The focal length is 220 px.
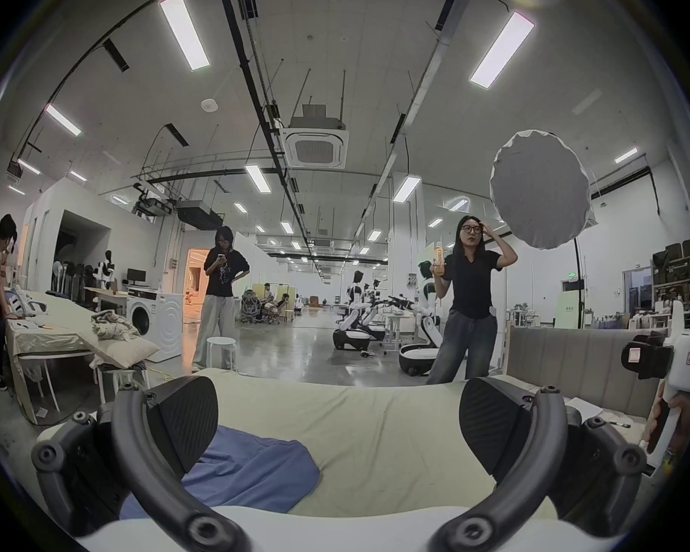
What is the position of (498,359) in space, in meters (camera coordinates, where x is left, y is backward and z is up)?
(-2.202, -2.449, -1.200)

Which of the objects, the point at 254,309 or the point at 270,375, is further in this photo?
the point at 254,309

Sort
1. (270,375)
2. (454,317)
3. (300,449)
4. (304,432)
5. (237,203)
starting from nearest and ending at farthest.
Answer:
(300,449)
(304,432)
(454,317)
(270,375)
(237,203)

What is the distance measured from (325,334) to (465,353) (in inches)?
191.65

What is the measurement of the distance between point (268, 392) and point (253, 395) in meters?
0.083

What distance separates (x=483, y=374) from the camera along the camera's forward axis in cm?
116.3

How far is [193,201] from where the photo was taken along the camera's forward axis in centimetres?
538.9

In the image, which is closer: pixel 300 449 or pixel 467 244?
pixel 300 449

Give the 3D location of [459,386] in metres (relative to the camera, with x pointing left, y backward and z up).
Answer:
(-0.683, -1.069, -0.658)

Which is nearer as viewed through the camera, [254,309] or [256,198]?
[254,309]

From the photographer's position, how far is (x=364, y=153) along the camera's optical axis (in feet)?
19.334

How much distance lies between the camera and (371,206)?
7.410 meters

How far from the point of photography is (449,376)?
1.268m

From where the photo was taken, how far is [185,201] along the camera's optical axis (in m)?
5.353

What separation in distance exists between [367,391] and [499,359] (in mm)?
2556

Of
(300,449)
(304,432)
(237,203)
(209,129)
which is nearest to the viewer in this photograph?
(300,449)

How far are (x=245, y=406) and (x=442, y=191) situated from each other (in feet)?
29.005

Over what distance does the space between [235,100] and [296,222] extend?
5439 millimetres

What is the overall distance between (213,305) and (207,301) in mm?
89

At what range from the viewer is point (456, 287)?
4.552ft

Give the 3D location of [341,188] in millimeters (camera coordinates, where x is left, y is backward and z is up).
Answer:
(117, -7586, 3244)

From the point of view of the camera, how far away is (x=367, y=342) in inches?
160.17

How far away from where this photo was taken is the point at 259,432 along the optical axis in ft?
1.896
